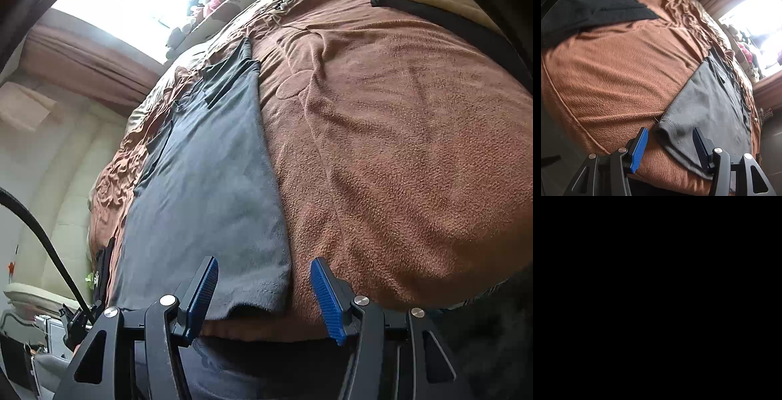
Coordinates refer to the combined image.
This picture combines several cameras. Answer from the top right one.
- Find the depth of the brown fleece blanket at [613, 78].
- I'd say 13.4 centimetres.
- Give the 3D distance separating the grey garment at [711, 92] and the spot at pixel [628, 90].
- ~25.0 centimetres
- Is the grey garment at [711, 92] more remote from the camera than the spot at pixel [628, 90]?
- Yes.
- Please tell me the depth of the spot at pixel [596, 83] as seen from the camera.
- Maybe 11.7 centimetres.
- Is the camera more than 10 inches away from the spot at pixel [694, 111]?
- No.
